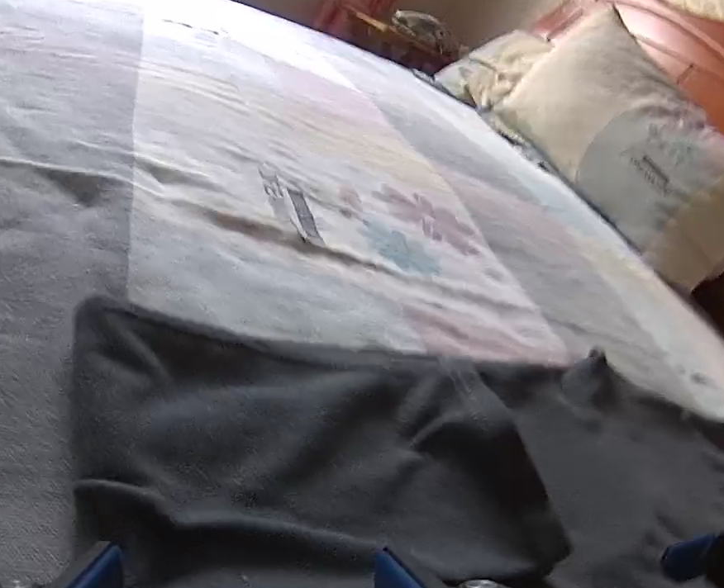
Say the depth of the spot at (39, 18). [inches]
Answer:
Its depth is about 22.3 inches.
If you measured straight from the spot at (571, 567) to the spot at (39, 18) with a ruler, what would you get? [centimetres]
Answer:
Around 69.4 centimetres.
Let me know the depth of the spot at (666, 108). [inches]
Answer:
43.5 inches from the camera.
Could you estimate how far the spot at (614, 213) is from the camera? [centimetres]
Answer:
It's roughly 114.8 centimetres from the lens.
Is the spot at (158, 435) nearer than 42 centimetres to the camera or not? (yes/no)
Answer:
yes
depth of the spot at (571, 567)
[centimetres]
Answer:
Approximately 24.2 centimetres.
